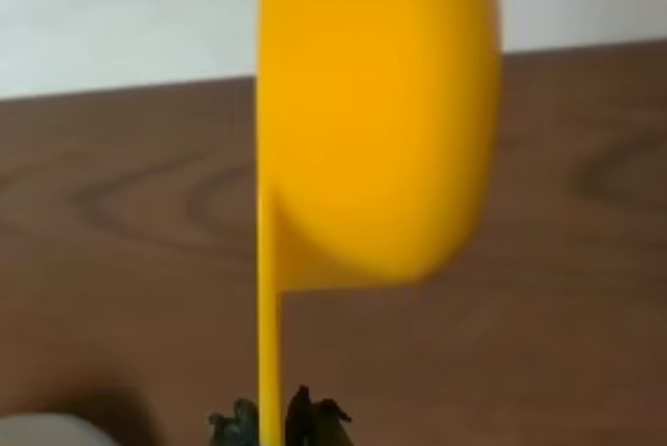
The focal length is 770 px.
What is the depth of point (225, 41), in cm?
52.3
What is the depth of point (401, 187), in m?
0.098
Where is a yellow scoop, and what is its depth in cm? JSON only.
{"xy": [380, 74], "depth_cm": 9.5}
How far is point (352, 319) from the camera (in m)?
0.413
